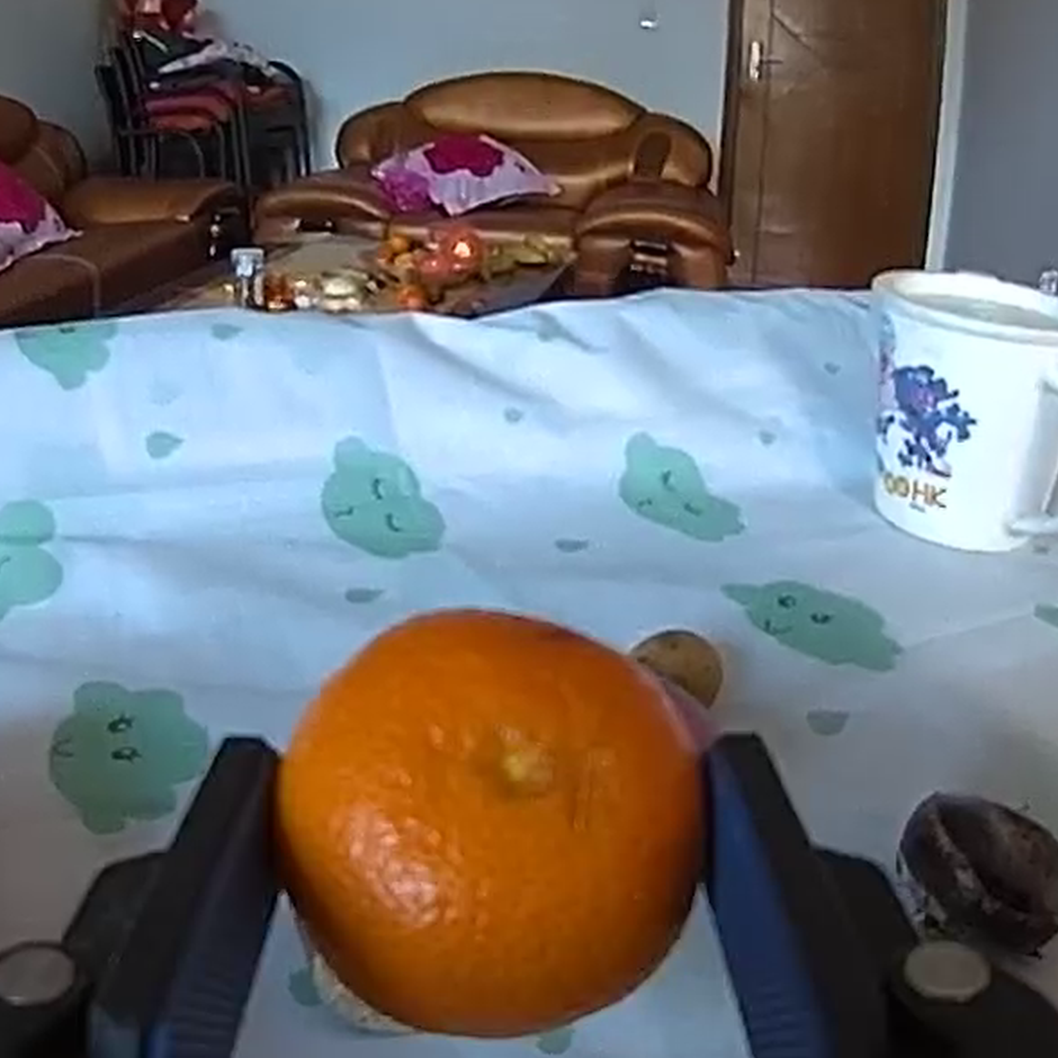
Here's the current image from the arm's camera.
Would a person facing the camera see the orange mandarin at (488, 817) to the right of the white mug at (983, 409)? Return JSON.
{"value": "yes"}
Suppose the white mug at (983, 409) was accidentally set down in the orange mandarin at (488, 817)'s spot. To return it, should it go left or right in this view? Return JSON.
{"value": "right"}
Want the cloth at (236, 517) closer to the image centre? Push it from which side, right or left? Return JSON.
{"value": "left"}
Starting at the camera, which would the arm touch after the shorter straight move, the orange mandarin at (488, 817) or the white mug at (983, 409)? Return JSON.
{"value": "the orange mandarin"}
